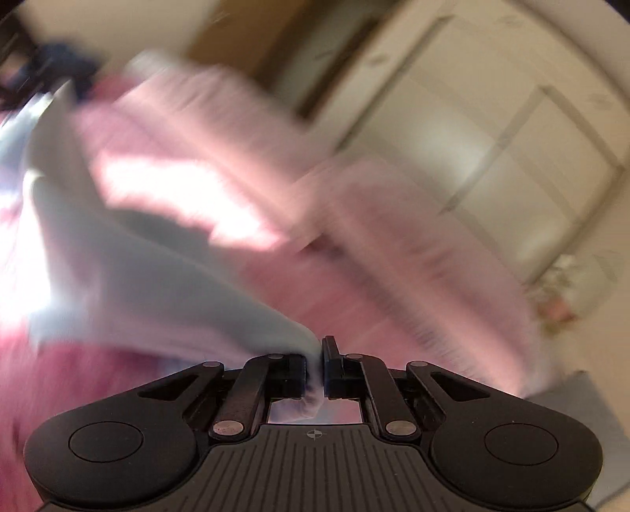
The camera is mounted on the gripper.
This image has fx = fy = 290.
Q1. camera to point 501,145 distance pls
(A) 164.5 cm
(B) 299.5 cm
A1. A

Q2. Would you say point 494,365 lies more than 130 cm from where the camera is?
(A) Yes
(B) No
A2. B

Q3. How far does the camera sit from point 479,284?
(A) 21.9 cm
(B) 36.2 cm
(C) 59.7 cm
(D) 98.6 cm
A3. C

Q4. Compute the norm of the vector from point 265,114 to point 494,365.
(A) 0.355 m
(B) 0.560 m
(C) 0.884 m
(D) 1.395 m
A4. C

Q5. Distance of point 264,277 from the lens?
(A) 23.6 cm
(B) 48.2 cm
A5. B

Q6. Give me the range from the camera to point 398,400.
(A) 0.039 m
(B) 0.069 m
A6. B

